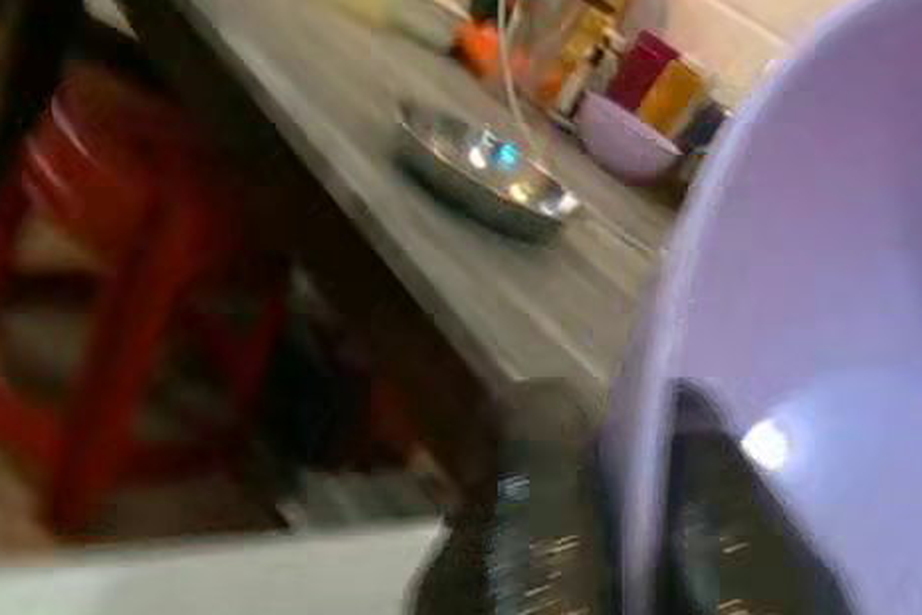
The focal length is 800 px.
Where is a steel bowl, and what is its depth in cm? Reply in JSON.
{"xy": [478, 171], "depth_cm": 55.9}
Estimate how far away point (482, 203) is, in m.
0.521
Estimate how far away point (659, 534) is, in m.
0.066
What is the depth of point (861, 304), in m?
0.125
